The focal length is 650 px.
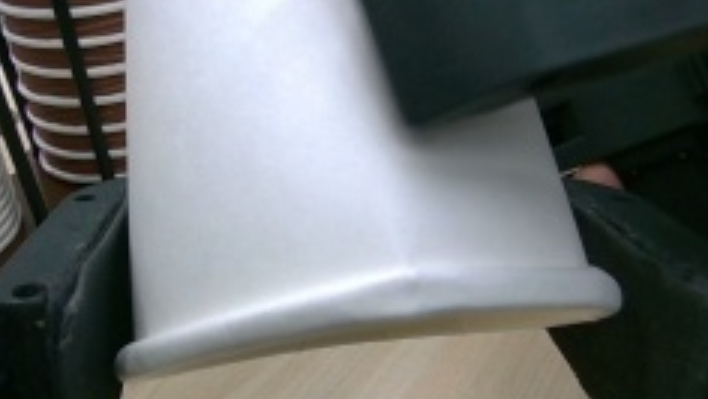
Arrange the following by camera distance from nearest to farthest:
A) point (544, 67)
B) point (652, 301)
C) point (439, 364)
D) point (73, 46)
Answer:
point (544, 67) → point (652, 301) → point (439, 364) → point (73, 46)

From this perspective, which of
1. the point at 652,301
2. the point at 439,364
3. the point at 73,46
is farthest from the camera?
the point at 73,46

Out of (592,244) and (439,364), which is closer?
(592,244)

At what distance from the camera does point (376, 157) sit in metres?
0.061

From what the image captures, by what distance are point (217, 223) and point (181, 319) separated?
1.1 centimetres

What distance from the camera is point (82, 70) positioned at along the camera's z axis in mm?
266

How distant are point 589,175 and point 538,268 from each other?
79 mm

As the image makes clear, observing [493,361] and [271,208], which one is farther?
[493,361]

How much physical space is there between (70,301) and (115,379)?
0.054ft

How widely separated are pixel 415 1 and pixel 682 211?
0.107m

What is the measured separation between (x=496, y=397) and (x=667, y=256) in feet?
0.530

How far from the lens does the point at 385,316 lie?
0.057 m

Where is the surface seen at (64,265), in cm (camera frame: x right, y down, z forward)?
(-3.2, 0.7, 7.0)

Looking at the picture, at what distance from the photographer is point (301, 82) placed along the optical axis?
0.209 feet

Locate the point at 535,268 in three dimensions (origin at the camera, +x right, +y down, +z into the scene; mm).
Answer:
(17, 7, 64)

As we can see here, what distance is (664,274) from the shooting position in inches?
2.86

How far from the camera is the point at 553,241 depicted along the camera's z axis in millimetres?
68

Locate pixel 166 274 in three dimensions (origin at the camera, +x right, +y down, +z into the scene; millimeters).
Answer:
(-20, 8, 69)

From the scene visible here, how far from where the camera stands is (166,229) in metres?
0.069

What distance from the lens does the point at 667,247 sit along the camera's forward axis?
77 millimetres

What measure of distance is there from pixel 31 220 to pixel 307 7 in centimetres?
26.2

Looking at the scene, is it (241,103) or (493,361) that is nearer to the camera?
(241,103)

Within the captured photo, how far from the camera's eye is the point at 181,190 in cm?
6.8
